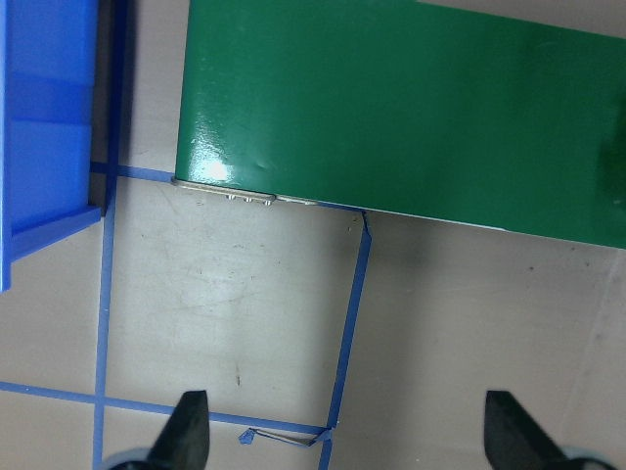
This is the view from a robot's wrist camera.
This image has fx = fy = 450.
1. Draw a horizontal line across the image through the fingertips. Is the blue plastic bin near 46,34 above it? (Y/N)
Y.
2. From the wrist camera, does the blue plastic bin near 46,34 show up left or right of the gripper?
Left.
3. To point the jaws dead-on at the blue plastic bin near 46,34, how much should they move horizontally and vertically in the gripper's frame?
Left by 19.9 cm and up by 18.0 cm.
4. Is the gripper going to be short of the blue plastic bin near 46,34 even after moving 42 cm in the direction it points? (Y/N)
N.
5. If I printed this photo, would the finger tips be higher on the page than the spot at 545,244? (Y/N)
N.
